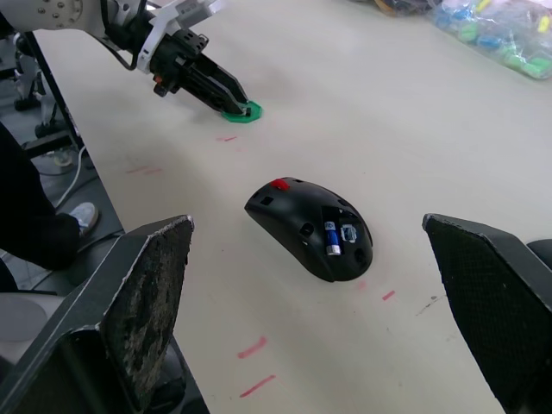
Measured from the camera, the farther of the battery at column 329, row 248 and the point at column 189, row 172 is the point at column 189, row 172.
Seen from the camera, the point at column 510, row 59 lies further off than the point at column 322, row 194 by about 26 cm.
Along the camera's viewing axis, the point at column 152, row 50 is 33 cm out.
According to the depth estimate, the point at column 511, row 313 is 6 cm from the camera.
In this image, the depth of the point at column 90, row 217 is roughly 118 cm.
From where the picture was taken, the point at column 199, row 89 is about 35 cm away.
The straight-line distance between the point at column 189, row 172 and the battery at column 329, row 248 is 17 cm.
